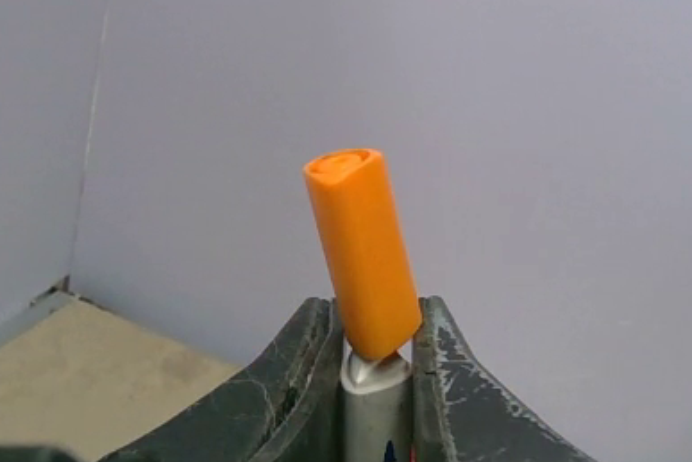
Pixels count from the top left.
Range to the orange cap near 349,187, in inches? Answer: It's about 4.4 in away.
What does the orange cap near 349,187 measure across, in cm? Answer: Best guess: 1.2 cm.
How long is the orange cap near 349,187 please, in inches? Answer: Probably 1.3 in.
